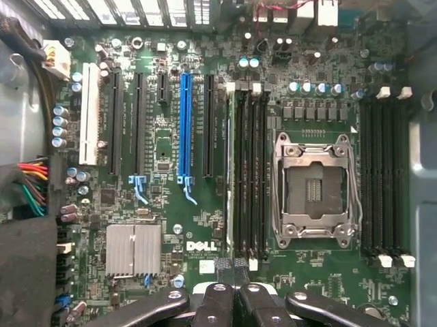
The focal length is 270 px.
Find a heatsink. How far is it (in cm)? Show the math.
Location: (133, 248)
Endpoints: (107, 249), (160, 249)
Apparent span = 160 − 107 = 53 px
Physical span ≈ 4.4 cm
Depth = focal length × physical span / apparent span = 270 × 4.4 / 53 = 22.4 cm
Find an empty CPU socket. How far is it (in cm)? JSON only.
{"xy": [315, 183], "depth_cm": 24.2}
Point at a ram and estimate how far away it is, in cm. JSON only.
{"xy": [231, 170], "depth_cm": 21.9}
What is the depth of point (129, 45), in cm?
24.3
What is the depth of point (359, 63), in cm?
25.2
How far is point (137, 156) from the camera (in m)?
0.23
